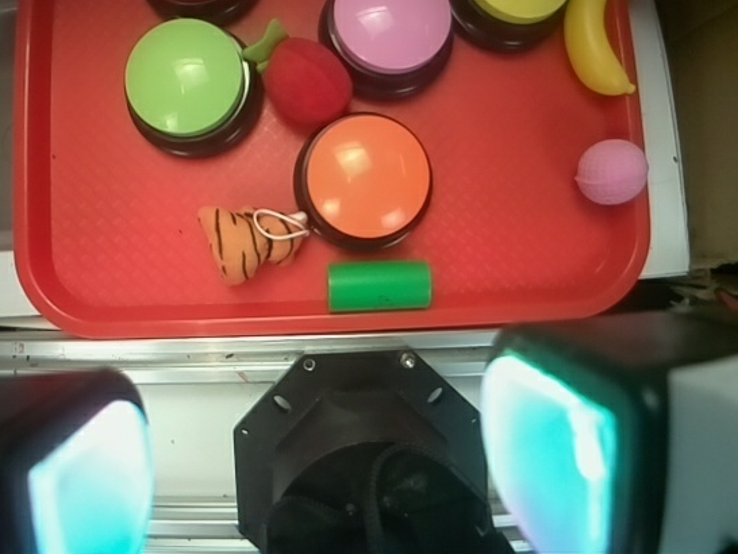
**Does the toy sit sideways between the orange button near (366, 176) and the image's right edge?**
no

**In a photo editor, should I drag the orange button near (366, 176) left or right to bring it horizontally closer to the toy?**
left

